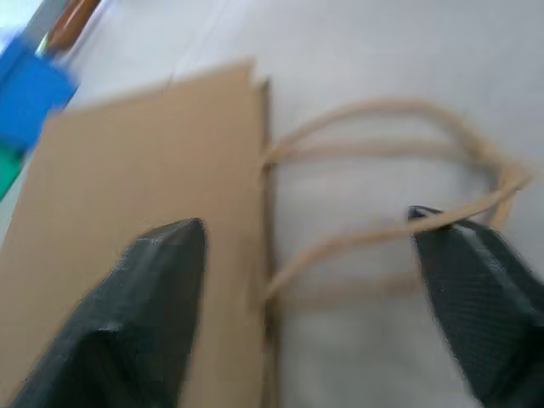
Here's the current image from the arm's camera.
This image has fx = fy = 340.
depth at the spot at (261,142) ... 16.4 centimetres
closest between the spot at (423,146) and the spot at (520,175) ... The spot at (520,175)
measured distance the spot at (346,276) to the spot at (328,382) ... 3.4 centimetres
Euclidean the spot at (423,146)–the spot at (261,142) ... 7.4 centimetres
Euclidean distance the spot at (481,181) to the spot at (520,175) ... 1.0 centimetres
